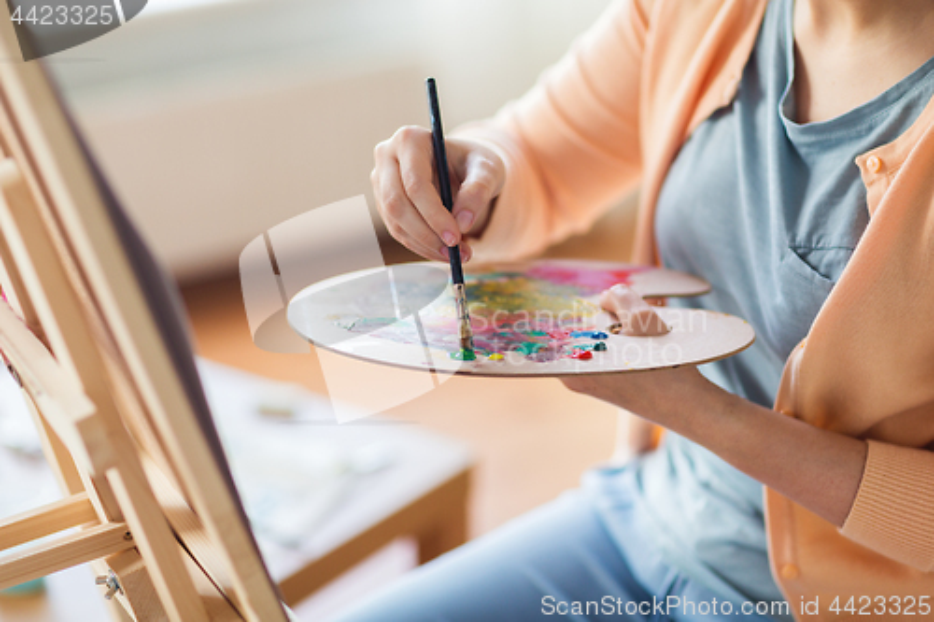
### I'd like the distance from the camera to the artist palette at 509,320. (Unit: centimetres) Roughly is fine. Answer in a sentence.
The artist palette at 509,320 lies at roughly 73 centimetres from the camera.

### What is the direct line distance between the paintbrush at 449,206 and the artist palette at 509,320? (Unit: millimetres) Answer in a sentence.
The paintbrush at 449,206 and the artist palette at 509,320 sit about 109 millimetres from each other.

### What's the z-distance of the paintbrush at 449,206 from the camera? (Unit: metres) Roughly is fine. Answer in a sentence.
The paintbrush at 449,206 has a depth from the camera of 0.69 metres.

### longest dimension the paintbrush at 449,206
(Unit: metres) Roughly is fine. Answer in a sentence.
A ruler laid along the paintbrush at 449,206 would read about 0.21 metres.

